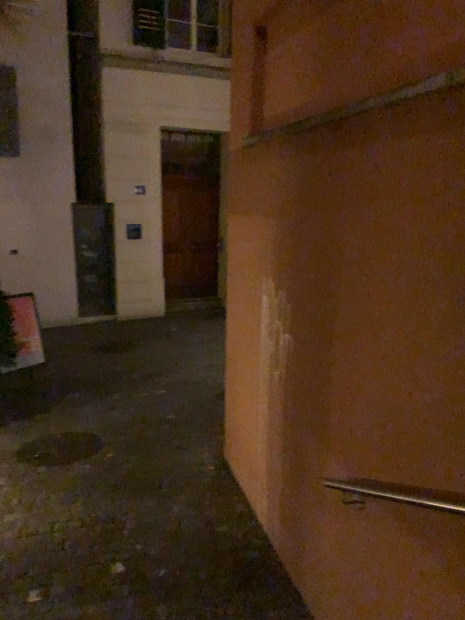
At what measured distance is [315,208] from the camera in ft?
8.03

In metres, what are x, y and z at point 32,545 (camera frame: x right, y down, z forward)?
(-1.23, 1.46, 3.26)

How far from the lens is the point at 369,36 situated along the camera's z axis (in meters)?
2.13

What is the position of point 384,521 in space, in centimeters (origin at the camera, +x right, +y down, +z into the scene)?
(58, 80, 200)

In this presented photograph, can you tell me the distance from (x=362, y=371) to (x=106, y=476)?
2.67 meters

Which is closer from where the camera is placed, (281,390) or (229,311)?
(281,390)

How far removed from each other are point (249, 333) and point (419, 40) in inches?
82.5

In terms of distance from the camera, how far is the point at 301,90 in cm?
276

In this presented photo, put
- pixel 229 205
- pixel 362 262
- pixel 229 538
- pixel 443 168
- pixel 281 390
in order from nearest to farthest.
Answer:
1. pixel 443 168
2. pixel 362 262
3. pixel 281 390
4. pixel 229 538
5. pixel 229 205

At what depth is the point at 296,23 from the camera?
111 inches

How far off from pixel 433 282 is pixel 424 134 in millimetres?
475

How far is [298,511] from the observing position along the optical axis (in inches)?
110

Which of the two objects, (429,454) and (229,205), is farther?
(229,205)

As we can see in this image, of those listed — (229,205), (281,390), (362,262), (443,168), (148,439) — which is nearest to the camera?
(443,168)

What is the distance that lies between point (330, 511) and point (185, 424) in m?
2.73

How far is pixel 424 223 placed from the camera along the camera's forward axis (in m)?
1.69

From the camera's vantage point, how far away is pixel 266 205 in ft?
10.1

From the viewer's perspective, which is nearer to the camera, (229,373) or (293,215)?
(293,215)

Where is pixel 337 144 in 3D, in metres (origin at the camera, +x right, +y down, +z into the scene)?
(0.45, -0.70, 2.22)

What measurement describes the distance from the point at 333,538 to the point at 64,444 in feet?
9.59

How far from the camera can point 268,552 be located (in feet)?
10.5

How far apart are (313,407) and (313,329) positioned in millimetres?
386

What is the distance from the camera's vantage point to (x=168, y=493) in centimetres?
383
